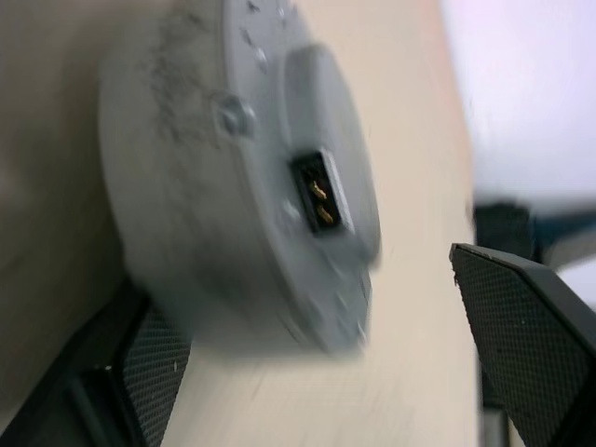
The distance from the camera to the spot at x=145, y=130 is 6 cm.
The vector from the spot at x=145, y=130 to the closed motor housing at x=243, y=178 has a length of 2 cm.
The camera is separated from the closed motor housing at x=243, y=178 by 6 cm.
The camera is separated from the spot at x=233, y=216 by 6 cm.
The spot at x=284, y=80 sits 7 cm from the camera.
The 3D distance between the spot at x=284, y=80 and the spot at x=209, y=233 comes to 3 cm.
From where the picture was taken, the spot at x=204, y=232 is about 6 cm away.
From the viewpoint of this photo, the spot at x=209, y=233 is 6 cm away.
